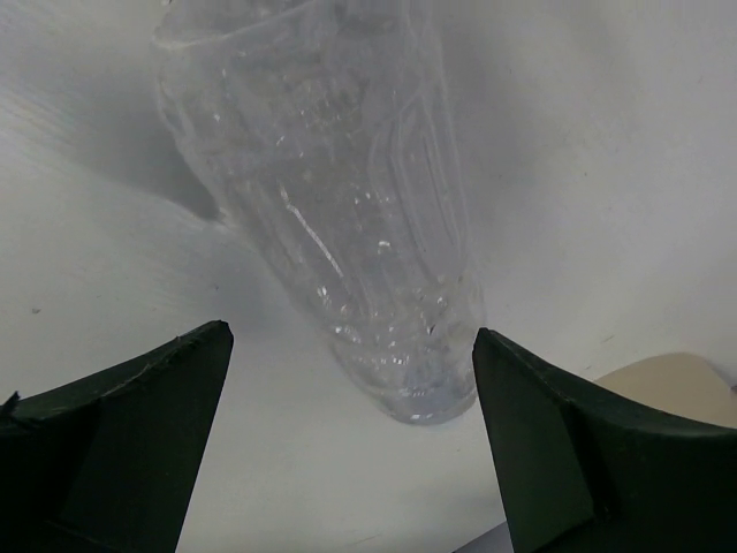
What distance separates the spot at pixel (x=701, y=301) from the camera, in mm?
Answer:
307 millimetres
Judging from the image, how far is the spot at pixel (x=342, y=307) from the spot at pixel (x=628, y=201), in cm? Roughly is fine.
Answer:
14 centimetres
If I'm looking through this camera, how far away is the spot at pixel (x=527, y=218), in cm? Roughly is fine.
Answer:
20 centimetres
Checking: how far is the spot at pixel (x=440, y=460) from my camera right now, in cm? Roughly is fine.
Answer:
38 centimetres
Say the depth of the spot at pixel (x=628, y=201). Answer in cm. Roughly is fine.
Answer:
21 centimetres
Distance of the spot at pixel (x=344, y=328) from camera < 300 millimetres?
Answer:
yep
